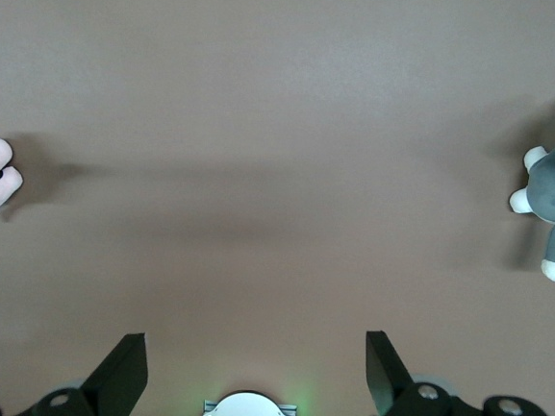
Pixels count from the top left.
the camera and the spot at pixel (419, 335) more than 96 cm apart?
No.

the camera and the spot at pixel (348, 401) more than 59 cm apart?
Yes.

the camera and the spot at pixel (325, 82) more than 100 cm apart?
No.

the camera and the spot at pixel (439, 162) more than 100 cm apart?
No.

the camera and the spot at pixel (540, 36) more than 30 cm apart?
Yes.

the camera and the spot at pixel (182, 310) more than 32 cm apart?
Yes.

